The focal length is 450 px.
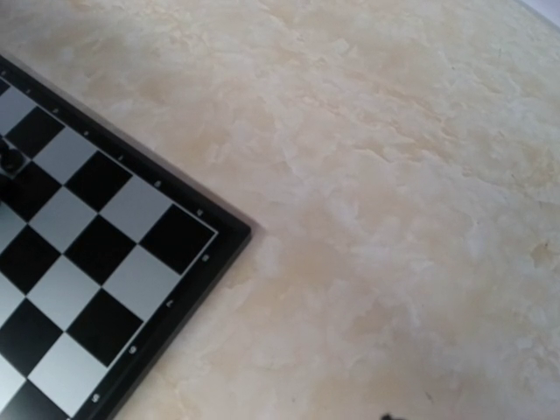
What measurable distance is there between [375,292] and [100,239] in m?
0.17

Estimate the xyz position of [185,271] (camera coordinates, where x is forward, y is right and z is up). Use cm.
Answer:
(24.2, -5.0, -3.4)

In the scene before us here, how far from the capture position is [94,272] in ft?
0.78

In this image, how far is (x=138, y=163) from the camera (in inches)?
10.54

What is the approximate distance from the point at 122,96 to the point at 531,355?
328 millimetres

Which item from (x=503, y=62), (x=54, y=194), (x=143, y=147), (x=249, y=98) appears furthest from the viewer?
(x=503, y=62)

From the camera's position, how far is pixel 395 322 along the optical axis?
0.837 ft

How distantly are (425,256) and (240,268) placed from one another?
4.60 inches

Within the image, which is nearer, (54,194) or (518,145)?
(54,194)

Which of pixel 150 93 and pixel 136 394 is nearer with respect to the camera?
pixel 136 394

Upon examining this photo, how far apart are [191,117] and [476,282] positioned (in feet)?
0.72

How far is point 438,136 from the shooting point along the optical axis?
315mm

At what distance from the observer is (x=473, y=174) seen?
30.4cm

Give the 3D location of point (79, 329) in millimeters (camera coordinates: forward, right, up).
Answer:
(223, -105, -64)

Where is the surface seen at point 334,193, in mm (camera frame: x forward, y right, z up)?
(288, 38, 11)

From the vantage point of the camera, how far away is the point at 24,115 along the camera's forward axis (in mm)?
277

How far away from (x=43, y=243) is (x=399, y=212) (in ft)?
0.72

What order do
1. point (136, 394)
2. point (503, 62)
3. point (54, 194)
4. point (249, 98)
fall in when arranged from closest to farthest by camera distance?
1. point (136, 394)
2. point (54, 194)
3. point (249, 98)
4. point (503, 62)

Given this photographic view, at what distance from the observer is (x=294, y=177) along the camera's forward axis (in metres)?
0.29

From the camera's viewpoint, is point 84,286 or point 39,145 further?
point 39,145

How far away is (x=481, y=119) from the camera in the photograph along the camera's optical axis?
326mm

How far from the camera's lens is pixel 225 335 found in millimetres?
245

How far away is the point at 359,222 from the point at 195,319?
117 mm
